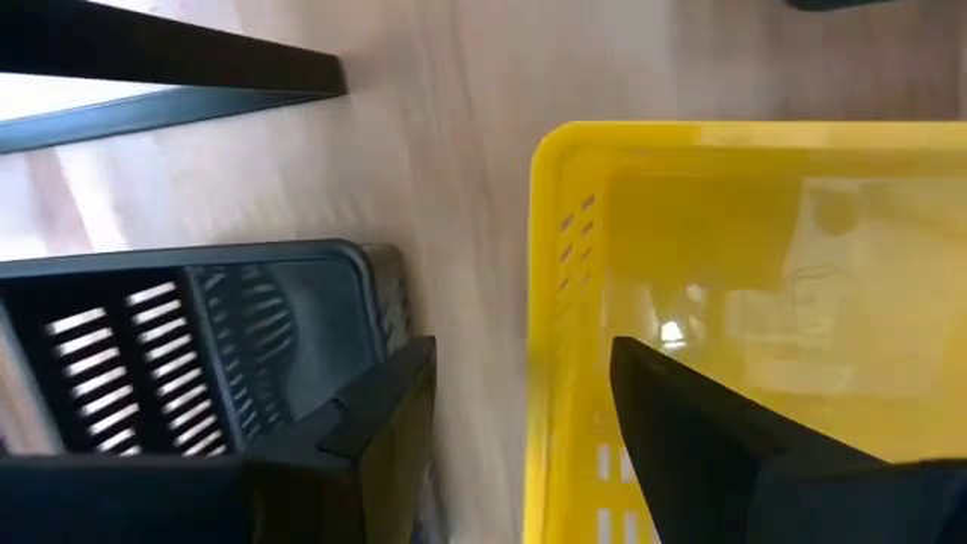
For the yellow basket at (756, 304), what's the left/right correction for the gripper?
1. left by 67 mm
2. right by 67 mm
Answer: 2
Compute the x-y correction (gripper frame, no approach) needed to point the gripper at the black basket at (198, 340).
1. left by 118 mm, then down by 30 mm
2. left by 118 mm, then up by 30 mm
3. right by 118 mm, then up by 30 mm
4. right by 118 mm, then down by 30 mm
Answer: 1
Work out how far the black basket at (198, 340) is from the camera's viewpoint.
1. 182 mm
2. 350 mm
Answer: 1
